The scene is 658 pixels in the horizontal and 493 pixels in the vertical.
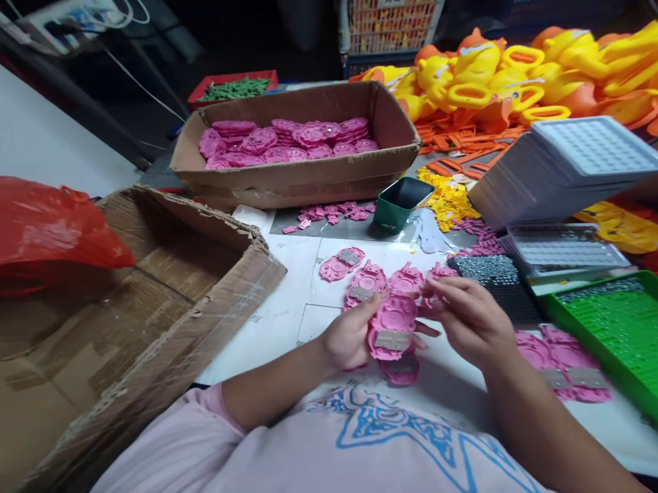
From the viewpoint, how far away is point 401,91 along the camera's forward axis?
0.623 metres

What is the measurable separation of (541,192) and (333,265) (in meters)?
0.330

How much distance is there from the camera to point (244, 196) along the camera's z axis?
1.330 ft

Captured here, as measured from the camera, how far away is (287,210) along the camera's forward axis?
480 millimetres

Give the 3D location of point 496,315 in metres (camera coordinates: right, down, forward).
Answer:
(0.153, 0.083, 0.210)

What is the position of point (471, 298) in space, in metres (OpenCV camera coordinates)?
(0.133, 0.065, 0.213)

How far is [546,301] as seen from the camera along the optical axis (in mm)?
335

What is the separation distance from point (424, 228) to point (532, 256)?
0.166 meters

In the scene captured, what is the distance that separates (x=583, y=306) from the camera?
348mm

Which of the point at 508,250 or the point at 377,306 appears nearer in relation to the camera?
the point at 377,306

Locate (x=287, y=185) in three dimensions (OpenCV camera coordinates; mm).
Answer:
(-76, -147, 391)

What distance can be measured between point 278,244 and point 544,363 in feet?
1.488

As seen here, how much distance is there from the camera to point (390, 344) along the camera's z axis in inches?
9.54

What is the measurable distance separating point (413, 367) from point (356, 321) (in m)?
0.161

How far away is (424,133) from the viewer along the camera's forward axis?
0.549 m

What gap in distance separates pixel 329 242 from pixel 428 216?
0.208m

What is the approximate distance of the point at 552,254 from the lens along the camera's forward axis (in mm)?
363

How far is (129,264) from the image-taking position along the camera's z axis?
0.326 m

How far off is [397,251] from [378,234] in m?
0.058
